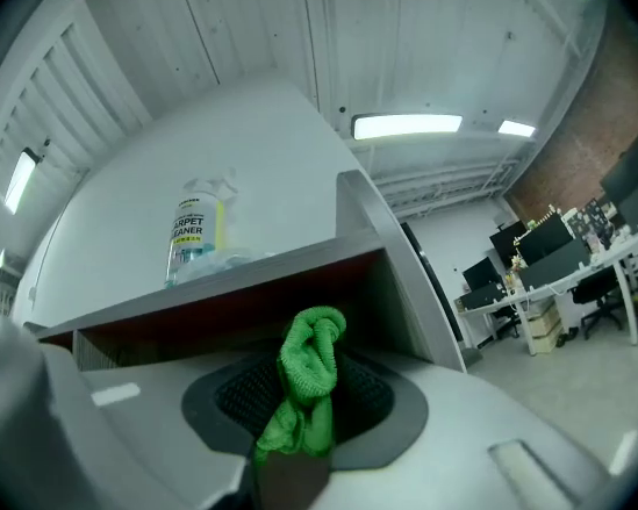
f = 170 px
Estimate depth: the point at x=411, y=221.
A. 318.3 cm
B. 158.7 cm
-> A. 318.3 cm
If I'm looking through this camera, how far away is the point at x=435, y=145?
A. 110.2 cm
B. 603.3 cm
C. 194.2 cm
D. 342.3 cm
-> C. 194.2 cm
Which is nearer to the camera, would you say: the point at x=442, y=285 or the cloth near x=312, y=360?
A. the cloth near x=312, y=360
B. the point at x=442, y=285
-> A. the cloth near x=312, y=360
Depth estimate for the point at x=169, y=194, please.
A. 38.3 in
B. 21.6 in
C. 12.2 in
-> C. 12.2 in
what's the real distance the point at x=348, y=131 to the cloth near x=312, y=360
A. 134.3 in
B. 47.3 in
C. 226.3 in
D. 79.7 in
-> D. 79.7 in
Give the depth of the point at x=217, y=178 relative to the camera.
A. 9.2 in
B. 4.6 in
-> A. 9.2 in
